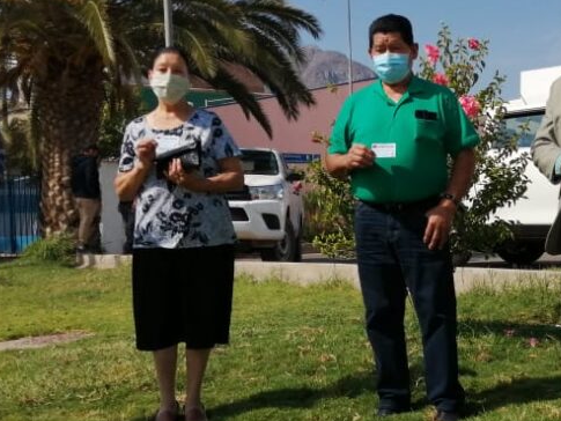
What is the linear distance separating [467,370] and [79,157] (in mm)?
11357

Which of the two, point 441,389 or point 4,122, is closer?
point 441,389

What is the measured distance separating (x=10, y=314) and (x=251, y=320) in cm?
327

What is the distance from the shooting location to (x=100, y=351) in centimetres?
676

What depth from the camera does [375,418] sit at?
4.34 m

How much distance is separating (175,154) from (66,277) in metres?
9.24

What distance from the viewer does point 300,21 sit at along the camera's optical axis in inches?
666

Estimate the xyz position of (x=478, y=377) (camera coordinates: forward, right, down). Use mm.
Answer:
(5036, 1018, 864)

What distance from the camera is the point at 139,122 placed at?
14.9 ft

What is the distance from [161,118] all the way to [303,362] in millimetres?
1760

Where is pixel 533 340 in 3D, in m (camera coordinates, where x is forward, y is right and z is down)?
(5.84, 1.52, 0.78)

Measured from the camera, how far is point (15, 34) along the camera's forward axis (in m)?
15.6

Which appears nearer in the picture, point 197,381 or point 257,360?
point 197,381

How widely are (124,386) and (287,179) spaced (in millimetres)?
9341

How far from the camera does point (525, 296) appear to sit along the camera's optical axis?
7.50 m

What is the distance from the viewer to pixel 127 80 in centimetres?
1726

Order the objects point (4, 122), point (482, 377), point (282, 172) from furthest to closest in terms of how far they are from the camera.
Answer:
point (4, 122) → point (282, 172) → point (482, 377)

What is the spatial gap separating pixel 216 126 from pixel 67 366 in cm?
230

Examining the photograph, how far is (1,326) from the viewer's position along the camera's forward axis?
362 inches

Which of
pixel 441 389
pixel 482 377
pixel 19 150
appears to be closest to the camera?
pixel 441 389

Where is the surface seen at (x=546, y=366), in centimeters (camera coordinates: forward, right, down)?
(521, 143, 84)

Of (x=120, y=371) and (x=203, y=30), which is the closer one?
(x=120, y=371)

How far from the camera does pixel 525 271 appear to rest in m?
7.98
